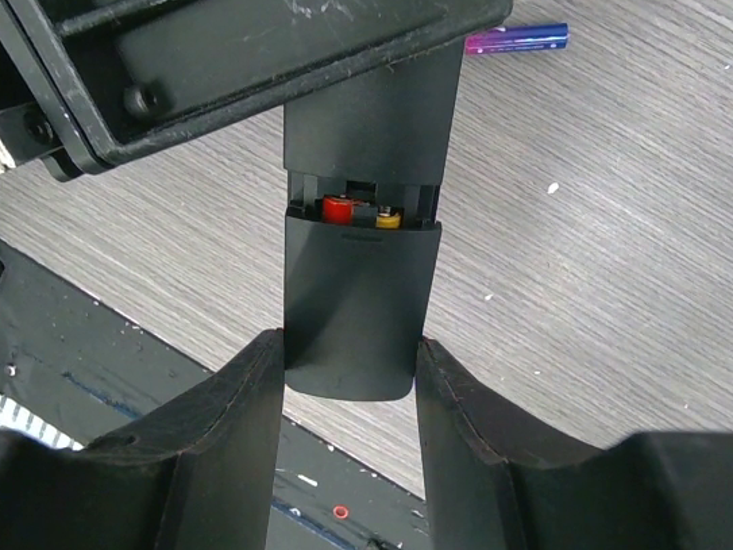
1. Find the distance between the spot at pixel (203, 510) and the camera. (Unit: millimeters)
64 millimeters from the camera.
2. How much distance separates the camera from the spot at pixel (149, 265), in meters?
The spot at pixel (149, 265) sits about 0.302 meters away.
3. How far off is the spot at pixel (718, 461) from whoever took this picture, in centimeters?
3.3 centimeters from the camera.
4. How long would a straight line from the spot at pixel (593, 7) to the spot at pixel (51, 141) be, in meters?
It comes to 0.221 meters.
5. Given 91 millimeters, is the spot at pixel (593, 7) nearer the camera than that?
No
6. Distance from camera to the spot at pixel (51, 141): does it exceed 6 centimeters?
Yes
